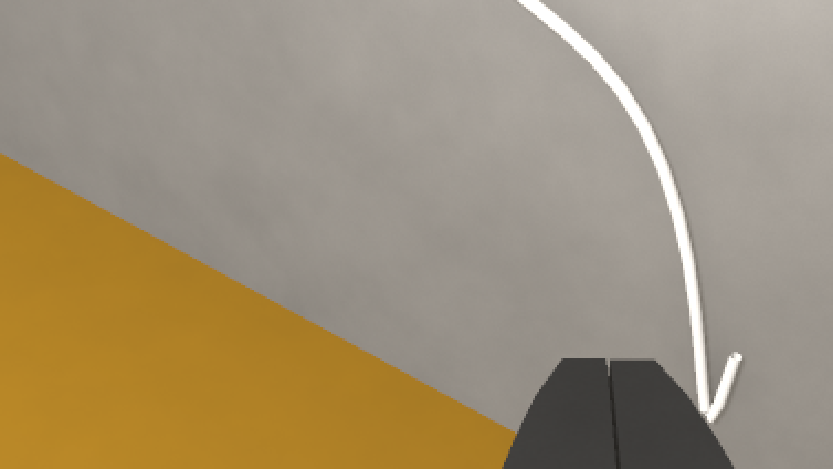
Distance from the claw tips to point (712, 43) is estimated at 20.4 cm.
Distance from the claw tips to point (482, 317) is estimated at 28.8 cm.
